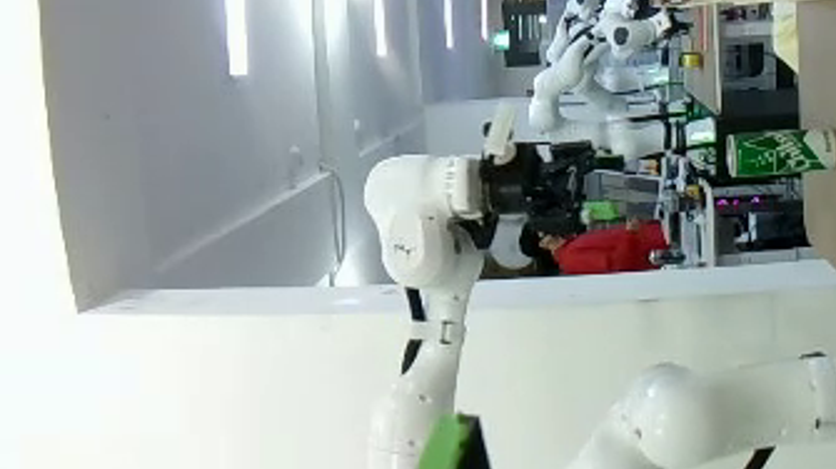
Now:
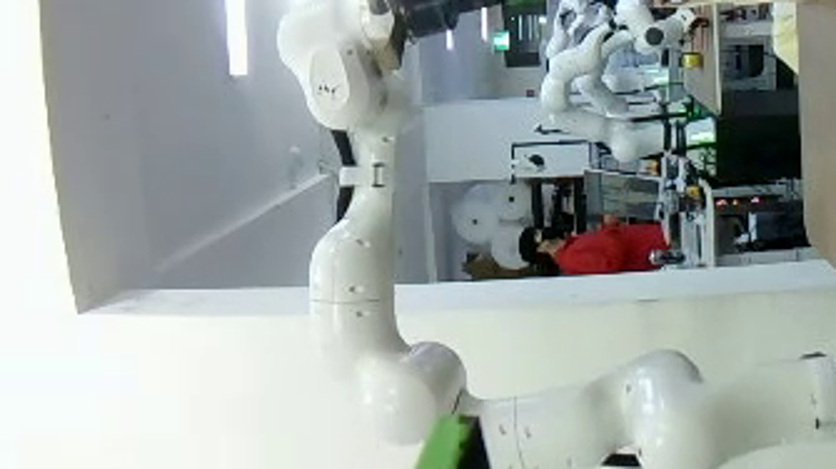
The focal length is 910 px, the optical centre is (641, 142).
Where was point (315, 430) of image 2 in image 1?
[315, 430]
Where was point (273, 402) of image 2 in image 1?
[272, 402]
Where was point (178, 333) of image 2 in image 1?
[178, 332]
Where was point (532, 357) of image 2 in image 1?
[532, 357]
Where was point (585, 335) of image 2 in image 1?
[584, 335]
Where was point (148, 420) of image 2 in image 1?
[148, 420]
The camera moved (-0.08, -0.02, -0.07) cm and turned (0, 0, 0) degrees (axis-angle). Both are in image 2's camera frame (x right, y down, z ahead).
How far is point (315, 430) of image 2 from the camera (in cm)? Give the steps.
Same point in image 1: (315, 430)
Lens distortion: too large to triangulate
Depth by eye ≈ 152.6 cm
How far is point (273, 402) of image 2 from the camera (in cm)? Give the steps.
Same point in image 1: (272, 402)
Lens distortion: too large to triangulate
Depth by eye ≈ 153.1 cm
